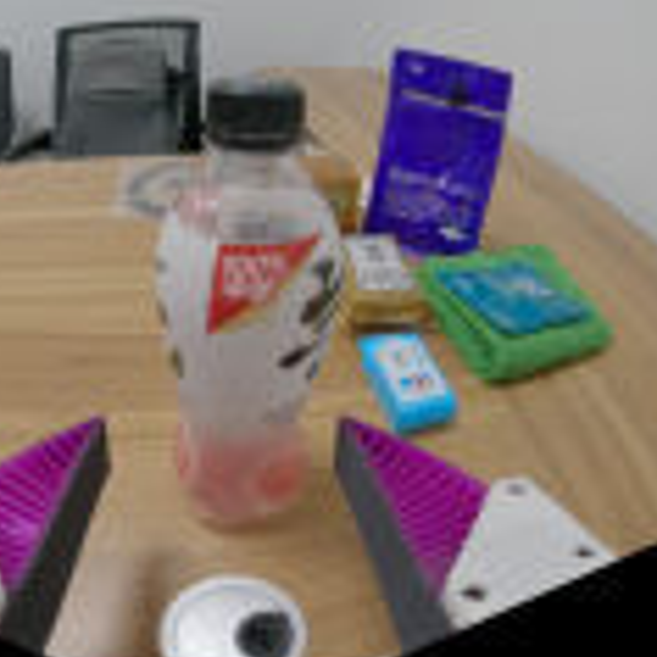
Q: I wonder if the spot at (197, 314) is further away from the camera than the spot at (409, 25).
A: no
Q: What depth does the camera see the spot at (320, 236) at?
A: roughly 150 millimeters
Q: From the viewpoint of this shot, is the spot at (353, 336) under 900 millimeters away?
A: yes
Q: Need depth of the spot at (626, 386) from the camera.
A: roughly 361 millimeters
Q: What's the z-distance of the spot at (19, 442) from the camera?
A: roughly 250 millimeters
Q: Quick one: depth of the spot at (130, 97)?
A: roughly 1025 millimeters
